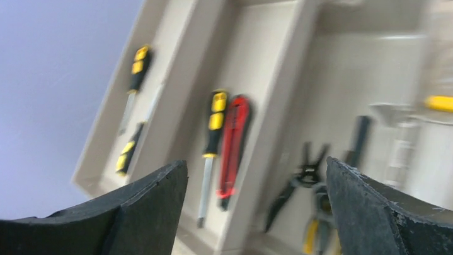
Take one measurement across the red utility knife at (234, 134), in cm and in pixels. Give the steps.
Real size ≈ 14.3 cm
Opposite edges: (220, 198), (243, 95)
Size in pixels = √((243 − 220)² + (198 − 95)²) = 106 px
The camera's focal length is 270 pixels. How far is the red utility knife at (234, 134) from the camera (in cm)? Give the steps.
Depth = focal length × real size ÷ size in pixels = 270 × 14.3 ÷ 106 = 36.4 cm
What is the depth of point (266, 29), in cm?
42.1
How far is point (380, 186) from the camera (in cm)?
10.0
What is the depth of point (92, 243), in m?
0.064
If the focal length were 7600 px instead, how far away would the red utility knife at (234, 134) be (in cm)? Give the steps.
Depth = focal length × real size ÷ size in pixels = 7600 × 14.3 ÷ 106 = 1025.3 cm
